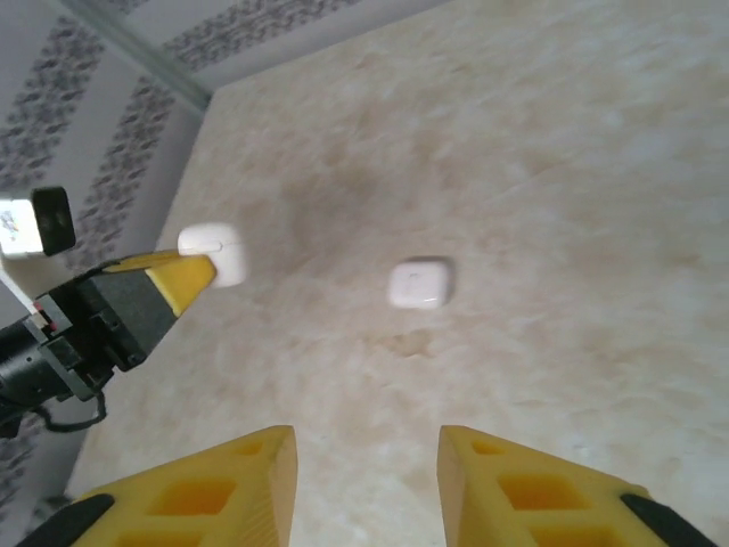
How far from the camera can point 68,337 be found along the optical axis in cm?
25.7

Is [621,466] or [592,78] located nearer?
[621,466]

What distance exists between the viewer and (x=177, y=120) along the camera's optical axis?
2.768ft

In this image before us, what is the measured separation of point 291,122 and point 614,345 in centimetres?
51.7

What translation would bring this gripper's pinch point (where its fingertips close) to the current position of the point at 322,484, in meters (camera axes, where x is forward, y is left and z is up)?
(0.317, 0.039, -0.155)

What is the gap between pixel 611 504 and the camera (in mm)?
61

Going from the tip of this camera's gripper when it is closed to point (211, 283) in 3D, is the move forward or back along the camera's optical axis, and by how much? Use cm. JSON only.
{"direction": "forward", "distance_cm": 20.0}

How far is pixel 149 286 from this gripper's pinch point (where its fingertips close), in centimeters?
22.4

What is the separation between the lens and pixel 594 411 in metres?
0.311

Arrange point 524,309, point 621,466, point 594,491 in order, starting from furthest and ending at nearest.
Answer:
point 524,309 > point 621,466 > point 594,491

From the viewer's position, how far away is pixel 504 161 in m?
0.425

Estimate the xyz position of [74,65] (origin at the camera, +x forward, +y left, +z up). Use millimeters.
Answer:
(702, 459, 337)

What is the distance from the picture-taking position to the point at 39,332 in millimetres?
256

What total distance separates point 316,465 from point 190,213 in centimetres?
47.2

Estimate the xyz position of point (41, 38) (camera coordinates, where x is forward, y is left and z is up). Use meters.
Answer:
(0.666, 0.485, 0.360)

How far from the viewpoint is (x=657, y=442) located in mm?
285

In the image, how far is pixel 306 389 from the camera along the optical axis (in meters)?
0.460

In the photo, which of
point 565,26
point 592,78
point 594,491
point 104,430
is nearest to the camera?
point 594,491

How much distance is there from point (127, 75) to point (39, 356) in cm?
68.0

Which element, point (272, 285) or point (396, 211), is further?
point (272, 285)

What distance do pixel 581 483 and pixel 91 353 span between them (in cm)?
28.3

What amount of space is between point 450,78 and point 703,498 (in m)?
0.441

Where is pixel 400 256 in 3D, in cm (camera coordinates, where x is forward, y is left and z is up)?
(45.3, -3.6, 2.2)

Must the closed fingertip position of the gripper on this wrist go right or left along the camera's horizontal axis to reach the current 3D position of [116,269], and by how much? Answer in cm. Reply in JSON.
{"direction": "left", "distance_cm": 15.5}

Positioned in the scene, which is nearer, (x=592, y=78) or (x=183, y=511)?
(x=183, y=511)

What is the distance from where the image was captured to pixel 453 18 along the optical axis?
0.533 metres

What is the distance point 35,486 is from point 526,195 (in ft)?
2.606
